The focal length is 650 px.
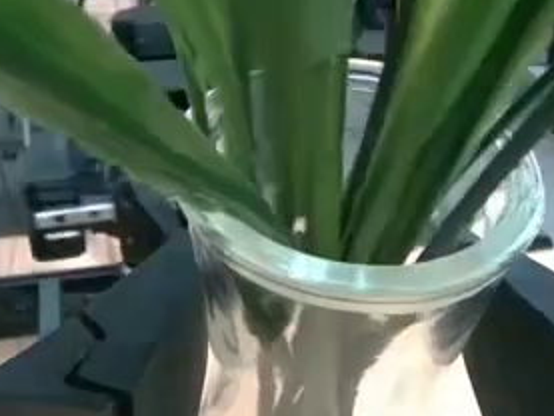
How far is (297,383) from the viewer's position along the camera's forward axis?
86mm

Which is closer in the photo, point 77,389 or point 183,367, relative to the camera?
point 77,389

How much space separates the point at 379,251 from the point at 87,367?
3.9 cm

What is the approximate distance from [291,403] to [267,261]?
0.026 metres

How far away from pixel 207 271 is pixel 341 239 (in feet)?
0.059

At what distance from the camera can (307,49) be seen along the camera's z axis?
71mm

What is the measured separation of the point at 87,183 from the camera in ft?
1.349

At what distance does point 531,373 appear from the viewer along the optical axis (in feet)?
0.256

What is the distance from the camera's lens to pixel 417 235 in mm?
83

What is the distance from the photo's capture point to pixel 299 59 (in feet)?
0.236

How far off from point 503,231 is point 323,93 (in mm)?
27

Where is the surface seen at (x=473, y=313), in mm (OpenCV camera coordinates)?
(24, 13, 82)

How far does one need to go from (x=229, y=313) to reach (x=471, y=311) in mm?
30

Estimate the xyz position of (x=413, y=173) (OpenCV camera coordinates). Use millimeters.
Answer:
(16, -4, 77)

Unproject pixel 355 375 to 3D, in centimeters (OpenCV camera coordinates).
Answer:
(1.0, 2.1, 8.3)

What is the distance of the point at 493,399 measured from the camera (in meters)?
0.090

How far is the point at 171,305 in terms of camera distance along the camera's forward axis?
0.080 m

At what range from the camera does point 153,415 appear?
0.245ft

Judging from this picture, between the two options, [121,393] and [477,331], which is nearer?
[121,393]

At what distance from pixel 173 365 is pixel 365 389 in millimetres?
25
